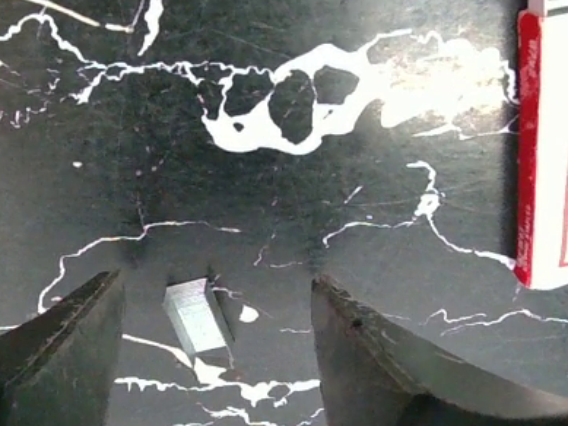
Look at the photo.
Looking through the camera, pixel (78, 19) is about 12.3 cm away.
Between pixel (140, 282) and pixel (340, 358), the greater distance from the camera belongs to pixel (140, 282).
The distance separating pixel (186, 32) and pixel (340, 358) is roughly 7.7 cm.
Between pixel (342, 196) and pixel (186, 32), the one that comes first in depth is pixel (186, 32).
The camera is separated from pixel (238, 34) by 12.7 cm.
Relative to the camera, pixel (155, 219) sits at a depth of 14.8 cm.
